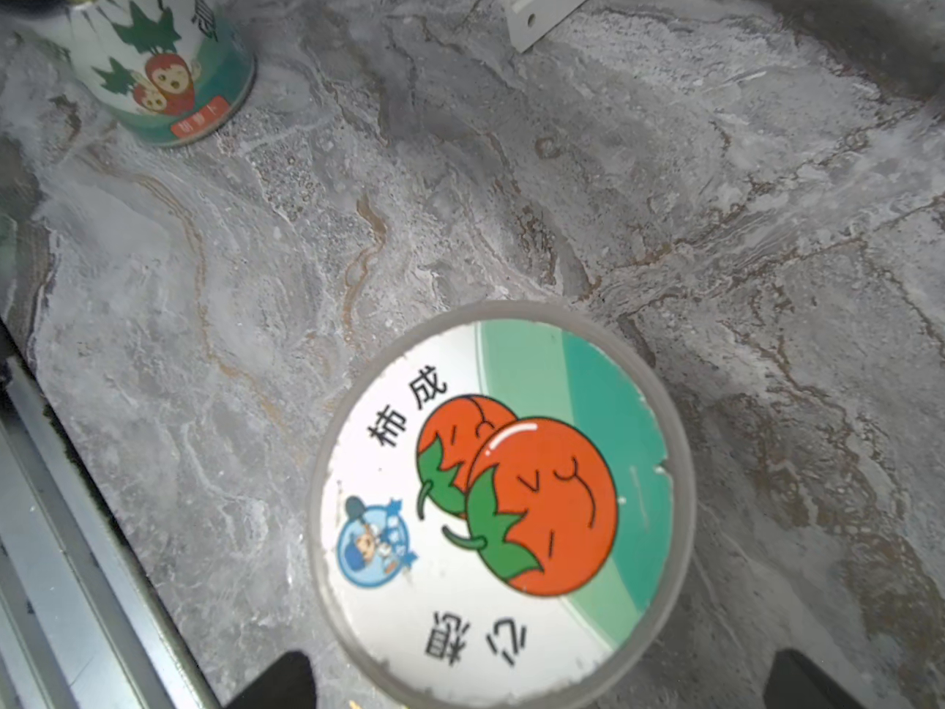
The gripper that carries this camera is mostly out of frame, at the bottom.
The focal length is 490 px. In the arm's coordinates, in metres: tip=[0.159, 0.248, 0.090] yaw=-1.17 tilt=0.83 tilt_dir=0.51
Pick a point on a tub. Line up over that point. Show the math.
Tub: at (501, 505)
Going straight down, the gripper lands at: (549, 682)
Error right in the picture ≈ -0.010 m
Error up in the picture ≈ 0.031 m
Picture right, in the arm's axes = (cos(yaw), sin(yaw)) = (cos(-1.17), sin(-1.17)) = (0.390, -0.921)
Picture up, in the arm's axes = (-sin(yaw), cos(yaw)) = (0.921, 0.390)
Move = error right * picture right + error up * picture up = -0.010 * (0.390, -0.921) + 0.031 * (0.921, 0.390) = (0.025, 0.021) m
Goal = tip + move = (0.159, 0.248) + (0.025, 0.021) = (0.184, 0.269) m
Length of the move = sqrt(0.025^2 + 0.021^2) = 0.033 m
Lined up before the move (within 0.02 m)? 0.033 >= 0.02, so no
